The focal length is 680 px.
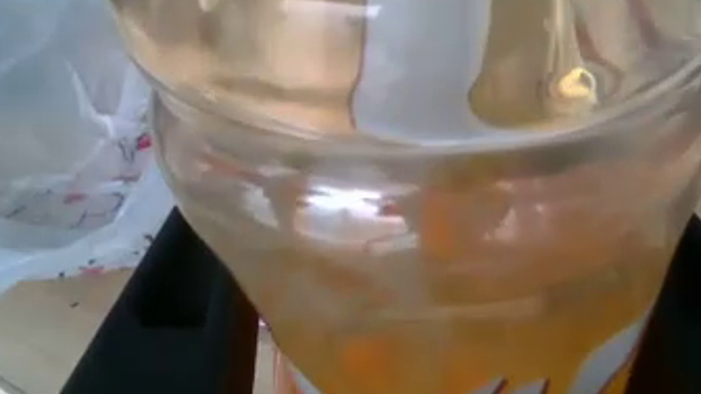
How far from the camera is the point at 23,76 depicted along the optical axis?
49.2 centimetres

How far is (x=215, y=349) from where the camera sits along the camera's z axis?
80 mm

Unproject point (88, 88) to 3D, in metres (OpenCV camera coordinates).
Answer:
(-0.204, -0.085, 0.533)

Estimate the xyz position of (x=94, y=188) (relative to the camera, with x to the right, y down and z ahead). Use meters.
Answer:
(-0.175, -0.006, 0.473)

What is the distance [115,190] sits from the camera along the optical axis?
0.465 metres

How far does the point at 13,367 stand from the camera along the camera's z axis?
322mm

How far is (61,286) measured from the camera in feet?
1.212

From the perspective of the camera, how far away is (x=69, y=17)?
1.599 feet

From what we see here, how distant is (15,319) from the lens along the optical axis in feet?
1.142

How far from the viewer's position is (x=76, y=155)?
516mm

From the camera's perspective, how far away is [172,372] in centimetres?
7.7

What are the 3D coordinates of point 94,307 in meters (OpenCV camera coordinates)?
(-0.130, 0.056, 0.356)
